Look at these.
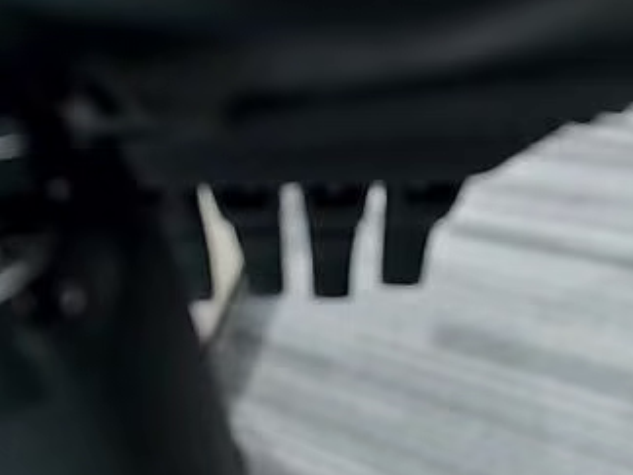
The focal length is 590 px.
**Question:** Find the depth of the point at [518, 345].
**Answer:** It's about 649 mm away.

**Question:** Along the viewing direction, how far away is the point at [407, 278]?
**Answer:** Around 149 mm.

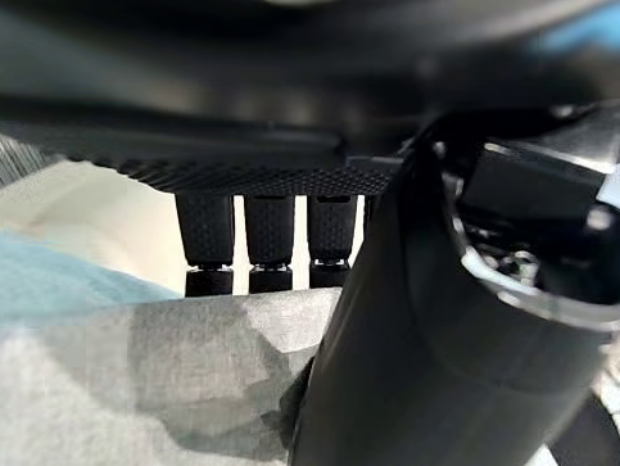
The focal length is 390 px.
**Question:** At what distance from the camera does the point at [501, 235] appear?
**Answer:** 69 mm.

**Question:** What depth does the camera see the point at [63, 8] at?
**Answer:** Roughly 50 mm.

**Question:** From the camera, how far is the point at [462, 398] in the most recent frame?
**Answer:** About 66 mm.

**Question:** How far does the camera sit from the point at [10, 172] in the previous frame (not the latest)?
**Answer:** The camera is 61 mm from the point at [10, 172] in the previous frame (not the latest).

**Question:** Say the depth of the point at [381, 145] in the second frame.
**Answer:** Somewhere near 69 mm.

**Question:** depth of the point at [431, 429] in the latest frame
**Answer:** It's about 71 mm away.

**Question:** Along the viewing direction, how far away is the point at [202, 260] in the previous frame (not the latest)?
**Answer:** Depth: 140 mm.

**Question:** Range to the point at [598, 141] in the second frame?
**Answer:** About 63 mm from the camera.

